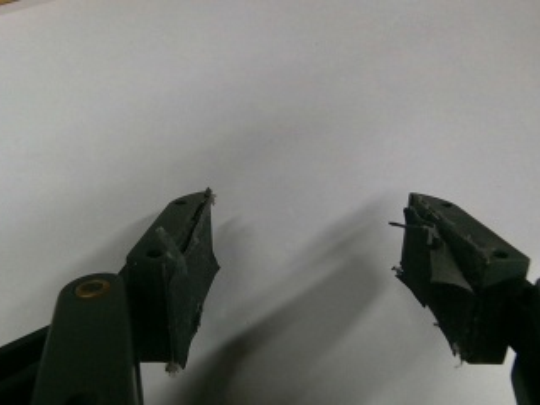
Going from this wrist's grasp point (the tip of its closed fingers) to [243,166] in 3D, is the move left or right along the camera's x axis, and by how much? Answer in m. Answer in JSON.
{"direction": "left", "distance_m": 0.021}

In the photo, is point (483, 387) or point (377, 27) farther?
point (377, 27)

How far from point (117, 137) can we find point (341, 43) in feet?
0.313

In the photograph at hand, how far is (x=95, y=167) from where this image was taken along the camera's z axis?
0.383 ft

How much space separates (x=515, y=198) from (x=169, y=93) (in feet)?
0.436

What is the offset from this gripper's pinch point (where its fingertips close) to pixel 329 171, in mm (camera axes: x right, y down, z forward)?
(9, -18, 15)

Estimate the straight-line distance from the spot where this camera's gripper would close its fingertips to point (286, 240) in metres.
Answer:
0.009

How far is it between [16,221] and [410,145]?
133mm

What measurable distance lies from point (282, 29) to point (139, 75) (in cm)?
6.0

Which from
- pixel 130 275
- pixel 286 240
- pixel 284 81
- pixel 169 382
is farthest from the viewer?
pixel 284 81

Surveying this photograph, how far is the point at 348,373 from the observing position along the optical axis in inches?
4.14

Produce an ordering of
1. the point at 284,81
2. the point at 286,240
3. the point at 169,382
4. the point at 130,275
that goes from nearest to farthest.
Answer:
the point at 130,275
the point at 169,382
the point at 286,240
the point at 284,81

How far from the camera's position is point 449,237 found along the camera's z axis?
0.259ft

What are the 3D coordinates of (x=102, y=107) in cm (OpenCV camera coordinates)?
(-5.7, -3.2, 12.5)

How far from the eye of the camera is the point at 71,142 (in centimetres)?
11.9

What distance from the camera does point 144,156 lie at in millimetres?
121

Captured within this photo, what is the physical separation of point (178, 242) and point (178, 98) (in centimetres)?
7.4

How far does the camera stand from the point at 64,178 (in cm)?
11.4

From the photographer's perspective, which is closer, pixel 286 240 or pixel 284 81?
pixel 286 240

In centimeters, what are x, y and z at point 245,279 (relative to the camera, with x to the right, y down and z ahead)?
(-0.7, 2.3, 11.1)

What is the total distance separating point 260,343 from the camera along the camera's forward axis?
0.345 ft

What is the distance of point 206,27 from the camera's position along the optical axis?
143 millimetres

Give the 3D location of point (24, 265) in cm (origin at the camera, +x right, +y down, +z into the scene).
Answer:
(-6.9, 1.8, 10.4)

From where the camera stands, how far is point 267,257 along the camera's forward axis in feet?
0.375

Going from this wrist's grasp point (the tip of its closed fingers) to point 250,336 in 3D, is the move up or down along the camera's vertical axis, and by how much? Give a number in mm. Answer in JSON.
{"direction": "down", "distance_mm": 31}

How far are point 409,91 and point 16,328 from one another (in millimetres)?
153

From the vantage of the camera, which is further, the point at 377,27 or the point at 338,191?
the point at 377,27
